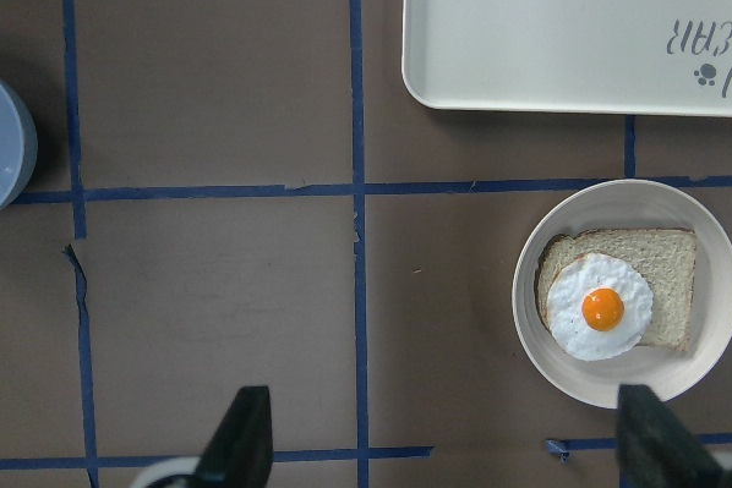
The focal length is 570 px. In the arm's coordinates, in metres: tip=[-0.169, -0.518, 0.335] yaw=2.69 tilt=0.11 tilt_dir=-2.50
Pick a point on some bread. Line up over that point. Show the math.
Bread: at (662, 255)
Where the gripper would land: (393, 254)
Error right in the picture ~ 0.233 m
Error up in the picture ~ -0.004 m
Picture right, in the arm's axes = (cos(yaw), sin(yaw)) = (cos(2.69), sin(2.69)) = (-0.900, 0.436)
Picture up, in the arm's axes = (-sin(yaw), cos(yaw)) = (-0.436, -0.900)
Move = error right * picture right + error up * picture up = 0.233 * (-0.900, 0.436) + (-0.004) * (-0.436, -0.900) = (-0.208, 0.105) m
Target = tip + move = (-0.169, -0.518) + (-0.208, 0.105) = (-0.377, -0.413) m
Length of the move = sqrt((-0.208)**2 + 0.105**2) = 0.233 m
Lined up already (within 0.02 m)? 0.233 >= 0.02, so no
